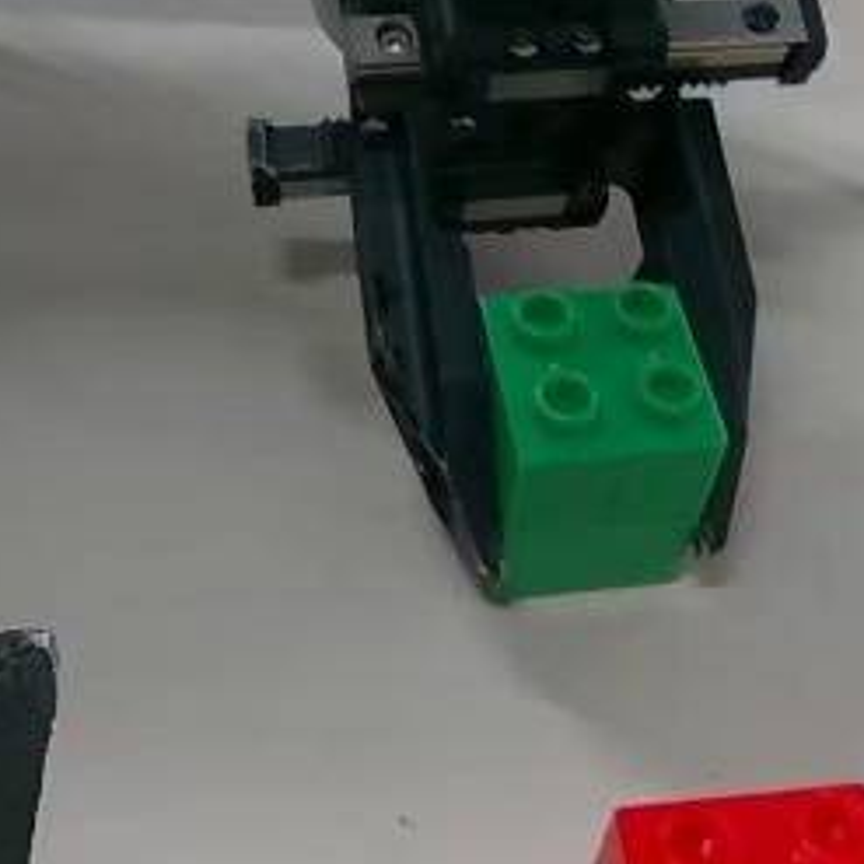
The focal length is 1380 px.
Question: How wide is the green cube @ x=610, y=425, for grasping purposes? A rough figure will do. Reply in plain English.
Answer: The green cube @ x=610, y=425 is approximately 3 cm in width.

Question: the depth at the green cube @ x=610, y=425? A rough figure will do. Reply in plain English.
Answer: The depth of the green cube @ x=610, y=425 is 19 cm.

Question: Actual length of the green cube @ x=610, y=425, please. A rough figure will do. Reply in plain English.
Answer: The maximum extent of the green cube @ x=610, y=425 is roughly 5 cm.

